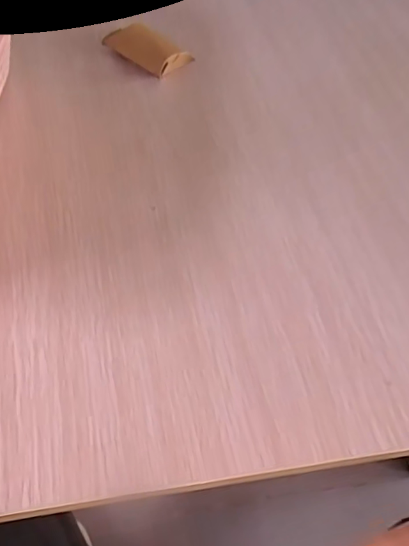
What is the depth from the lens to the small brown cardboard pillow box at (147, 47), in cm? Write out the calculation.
Opposite edges: (102, 41), (194, 60)
Actual span across the line of sight ~ 9.0 cm
Apparent span = sqrt((194 - 102)**2 + (60 - 41)**2) = 94 px
Focal length ~ 490 px
Distance = focal length * actual span / apparent span = 490 * 9.0 / 94 = 46.9 cm
